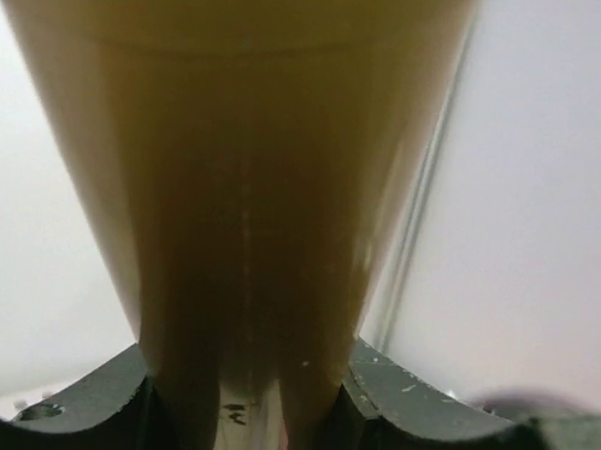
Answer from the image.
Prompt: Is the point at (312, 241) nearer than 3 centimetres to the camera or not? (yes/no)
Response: No

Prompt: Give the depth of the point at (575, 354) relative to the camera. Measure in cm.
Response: 94.6 centimetres

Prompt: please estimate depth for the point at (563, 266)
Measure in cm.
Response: 95.8 centimetres

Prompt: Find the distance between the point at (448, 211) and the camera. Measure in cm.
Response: 114.4 centimetres

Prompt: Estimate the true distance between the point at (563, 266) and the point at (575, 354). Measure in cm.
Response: 15.5 centimetres

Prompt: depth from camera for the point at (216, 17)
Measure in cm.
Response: 4.2 centimetres

